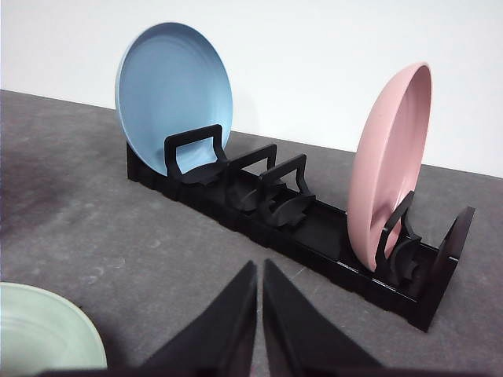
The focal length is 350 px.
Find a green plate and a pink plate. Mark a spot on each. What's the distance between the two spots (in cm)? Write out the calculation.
Green plate: pixel (48, 334), depth ≈ 24.8 cm
Pink plate: pixel (385, 140), depth ≈ 26.1 cm
Gap in the image plane ≈ 27.6 cm
Depth gap = 26.1 - 24.8 = 1.3 cm
Total distance = √(gap in the image plane² + depth gap²) = √(27.6² + 1.3²) = 27.6 cm
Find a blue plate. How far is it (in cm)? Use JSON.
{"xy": [171, 86], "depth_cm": 48.8}
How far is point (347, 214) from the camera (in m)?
0.297
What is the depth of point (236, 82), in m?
0.708
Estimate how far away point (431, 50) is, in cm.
62.2
